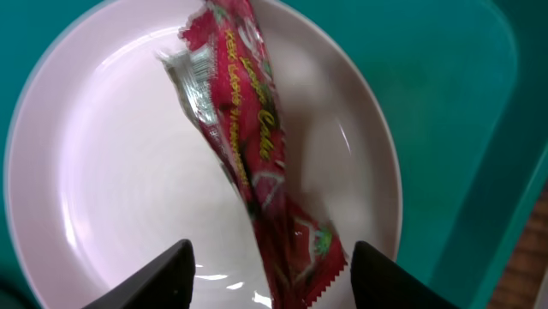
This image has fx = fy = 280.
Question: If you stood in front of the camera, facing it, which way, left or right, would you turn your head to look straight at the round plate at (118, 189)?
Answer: Right.

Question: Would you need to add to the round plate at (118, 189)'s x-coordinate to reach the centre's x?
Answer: Yes.

